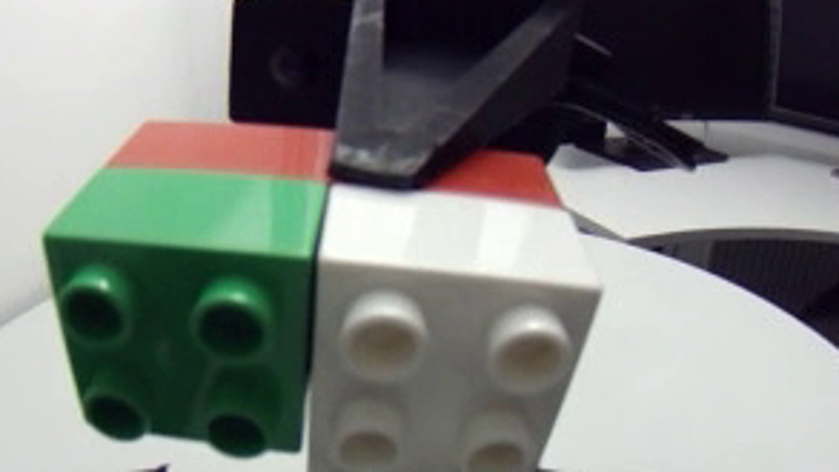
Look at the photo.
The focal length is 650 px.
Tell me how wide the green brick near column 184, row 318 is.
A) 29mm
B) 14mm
A) 29mm
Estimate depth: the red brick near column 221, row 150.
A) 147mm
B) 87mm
B) 87mm
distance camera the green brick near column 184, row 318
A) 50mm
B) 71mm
B) 71mm
